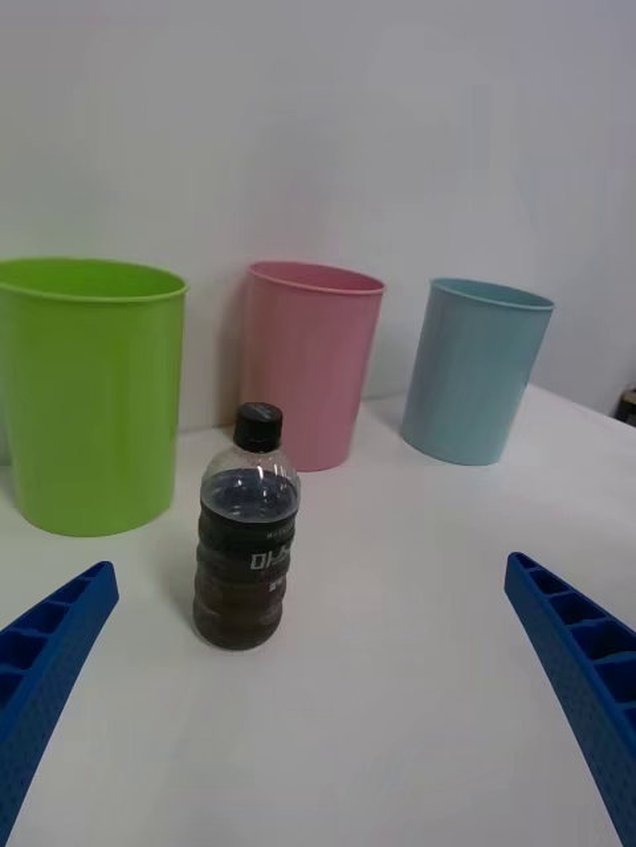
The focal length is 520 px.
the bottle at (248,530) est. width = 6.5 cm
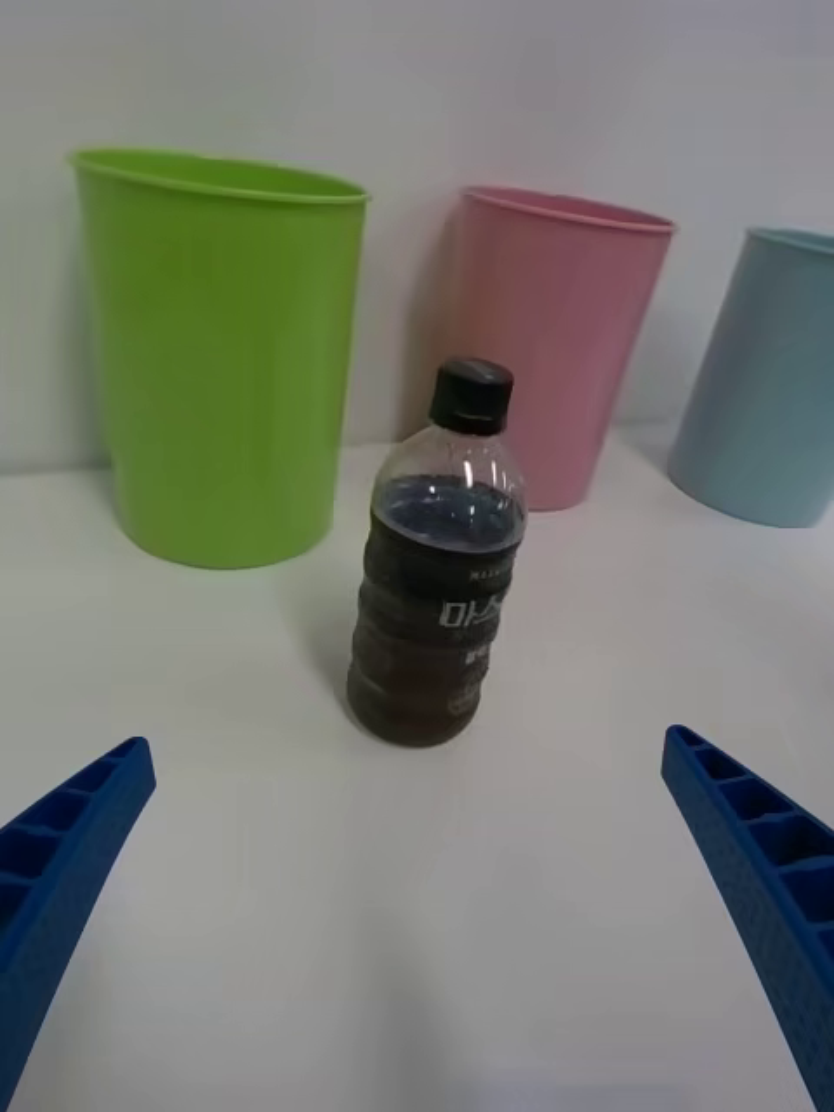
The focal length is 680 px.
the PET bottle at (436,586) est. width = 6.3 cm
